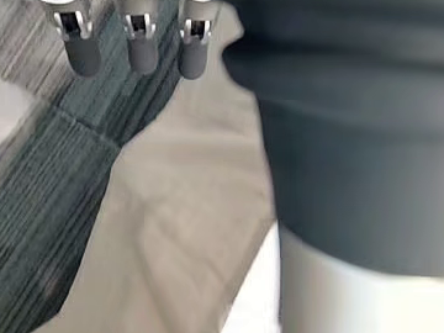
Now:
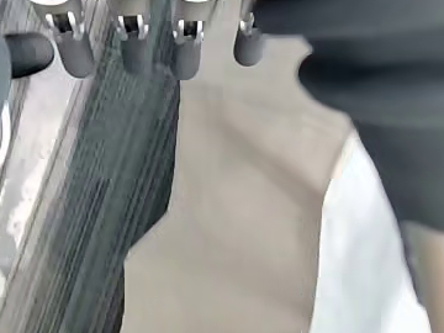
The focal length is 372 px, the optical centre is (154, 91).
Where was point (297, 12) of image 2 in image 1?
on the gripper
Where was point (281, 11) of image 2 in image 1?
on the gripper
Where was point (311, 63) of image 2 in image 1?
on the gripper
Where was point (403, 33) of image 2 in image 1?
on the gripper
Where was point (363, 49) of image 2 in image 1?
on the gripper
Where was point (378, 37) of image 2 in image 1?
on the gripper
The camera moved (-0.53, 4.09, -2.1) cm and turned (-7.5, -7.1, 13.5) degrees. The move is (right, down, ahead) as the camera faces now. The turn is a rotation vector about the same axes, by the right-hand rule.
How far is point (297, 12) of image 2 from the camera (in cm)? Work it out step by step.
Same point in image 1: it moves with the camera, so can't triangulate
Depth: about 6.6 cm
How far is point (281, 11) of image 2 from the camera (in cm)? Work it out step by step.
Same point in image 1: it moves with the camera, so can't triangulate
Depth: about 6.9 cm
